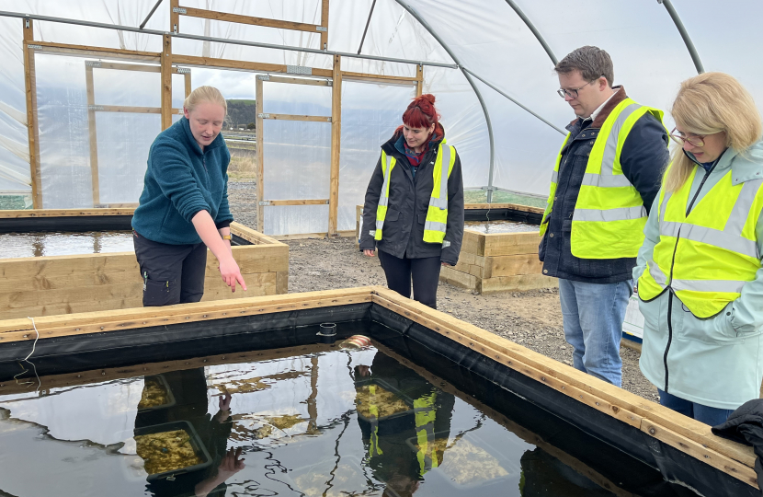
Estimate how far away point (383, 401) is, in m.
1.83
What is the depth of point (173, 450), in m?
1.50
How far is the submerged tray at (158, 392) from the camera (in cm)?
174.4
